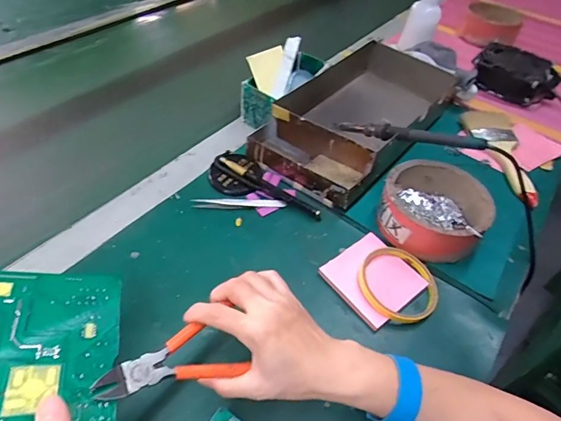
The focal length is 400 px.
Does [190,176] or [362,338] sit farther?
[190,176]

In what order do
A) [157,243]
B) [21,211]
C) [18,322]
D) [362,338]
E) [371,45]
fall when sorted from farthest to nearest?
[371,45], [21,211], [157,243], [362,338], [18,322]

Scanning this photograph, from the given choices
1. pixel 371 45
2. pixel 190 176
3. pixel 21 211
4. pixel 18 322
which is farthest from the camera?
pixel 371 45

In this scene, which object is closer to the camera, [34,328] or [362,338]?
[34,328]

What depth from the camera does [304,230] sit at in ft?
1.558

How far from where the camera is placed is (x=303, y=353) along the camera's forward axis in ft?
0.961

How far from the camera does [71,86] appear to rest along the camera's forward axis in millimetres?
651

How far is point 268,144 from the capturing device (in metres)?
0.560

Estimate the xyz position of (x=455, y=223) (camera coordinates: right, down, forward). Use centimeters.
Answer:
(21.8, 1.7, 49.6)

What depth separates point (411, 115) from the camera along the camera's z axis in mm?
669

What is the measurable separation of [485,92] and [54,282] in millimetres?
727

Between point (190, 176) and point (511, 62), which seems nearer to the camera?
point (190, 176)

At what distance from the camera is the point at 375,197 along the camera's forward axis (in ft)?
1.686

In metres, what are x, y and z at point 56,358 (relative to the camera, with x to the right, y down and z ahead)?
(-0.151, 0.100, 0.270)

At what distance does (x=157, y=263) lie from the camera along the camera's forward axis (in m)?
0.430

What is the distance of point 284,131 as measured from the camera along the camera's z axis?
21.06 inches

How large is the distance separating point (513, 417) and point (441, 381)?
0.054 m

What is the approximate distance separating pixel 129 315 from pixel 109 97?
1.353ft

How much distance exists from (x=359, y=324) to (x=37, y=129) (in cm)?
53.8

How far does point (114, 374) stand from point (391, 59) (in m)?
0.614

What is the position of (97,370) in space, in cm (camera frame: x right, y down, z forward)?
(-12.5, 11.0, 27.3)

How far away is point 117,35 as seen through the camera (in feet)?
2.586

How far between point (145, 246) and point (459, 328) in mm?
341
